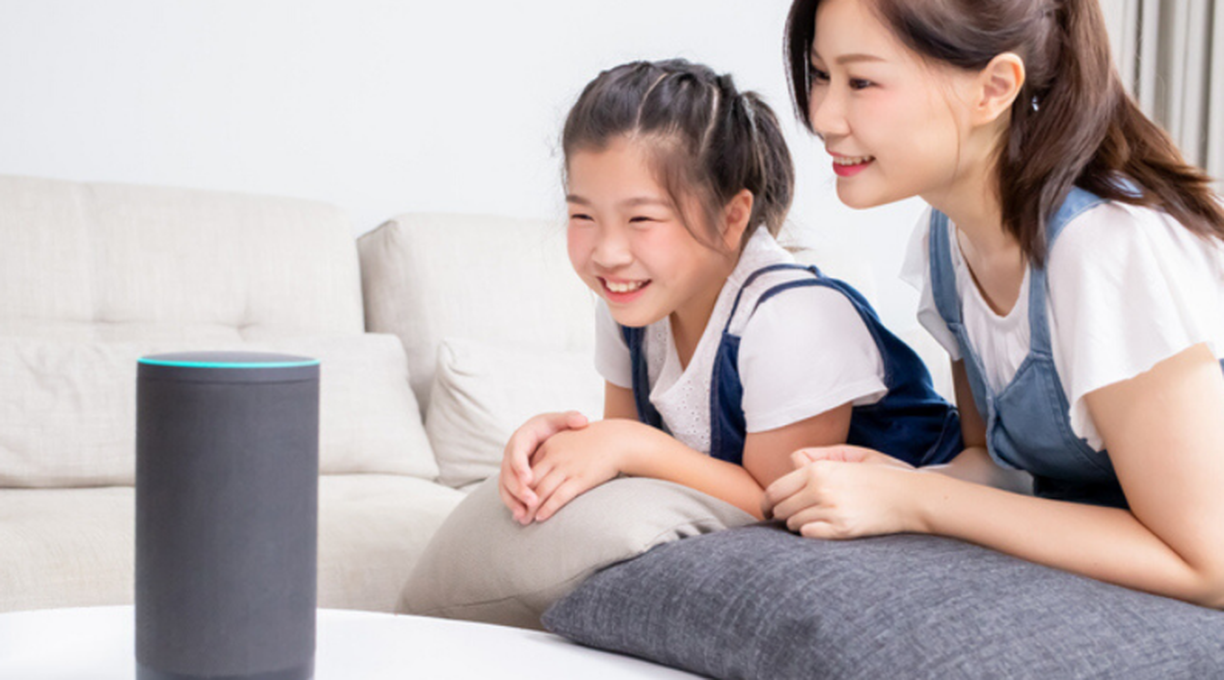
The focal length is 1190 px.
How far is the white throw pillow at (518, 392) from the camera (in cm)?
217.0
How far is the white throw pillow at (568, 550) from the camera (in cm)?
108.2
